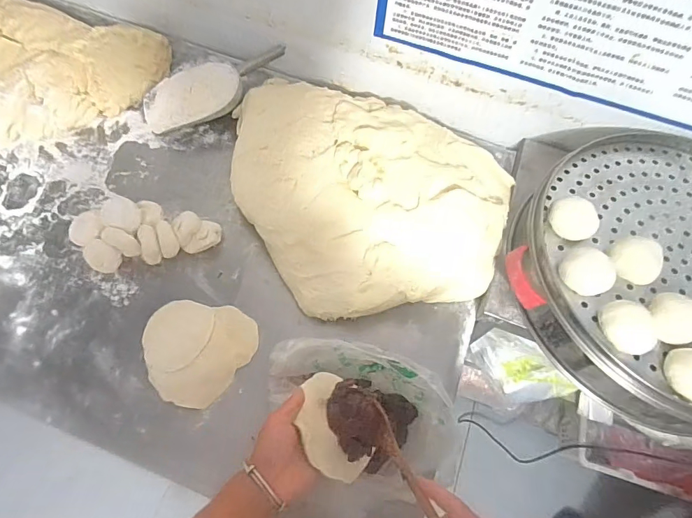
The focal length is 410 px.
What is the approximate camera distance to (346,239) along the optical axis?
65.9 cm

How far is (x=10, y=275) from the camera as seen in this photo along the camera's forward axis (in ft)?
2.202

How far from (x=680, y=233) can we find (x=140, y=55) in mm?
1043

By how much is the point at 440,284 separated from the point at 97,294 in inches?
22.23

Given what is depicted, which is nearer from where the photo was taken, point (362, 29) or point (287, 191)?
point (287, 191)

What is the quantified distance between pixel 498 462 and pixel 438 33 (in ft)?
4.024

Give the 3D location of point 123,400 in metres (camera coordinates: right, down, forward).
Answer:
(-0.325, 0.207, 0.599)

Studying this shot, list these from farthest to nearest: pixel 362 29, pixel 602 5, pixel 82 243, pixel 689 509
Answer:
pixel 689 509, pixel 362 29, pixel 82 243, pixel 602 5

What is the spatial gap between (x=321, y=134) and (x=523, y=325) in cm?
47.3

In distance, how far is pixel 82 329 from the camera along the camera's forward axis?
65.2 cm

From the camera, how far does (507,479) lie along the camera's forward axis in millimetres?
1281

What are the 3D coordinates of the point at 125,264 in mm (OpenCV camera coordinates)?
(-373, 10, 694)

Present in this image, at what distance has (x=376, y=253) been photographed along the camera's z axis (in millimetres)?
649

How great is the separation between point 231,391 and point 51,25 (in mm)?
833

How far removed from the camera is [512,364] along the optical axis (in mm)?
920

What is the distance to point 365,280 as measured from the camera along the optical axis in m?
0.644

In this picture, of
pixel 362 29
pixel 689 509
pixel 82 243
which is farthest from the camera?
pixel 689 509

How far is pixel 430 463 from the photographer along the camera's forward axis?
0.524 m

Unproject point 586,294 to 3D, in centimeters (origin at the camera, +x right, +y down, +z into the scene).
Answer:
(35.3, 5.3, 60.2)

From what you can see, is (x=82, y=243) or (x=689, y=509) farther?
(x=689, y=509)

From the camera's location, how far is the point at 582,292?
23.76 inches

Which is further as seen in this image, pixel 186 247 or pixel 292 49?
pixel 292 49

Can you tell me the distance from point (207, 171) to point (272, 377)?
426mm
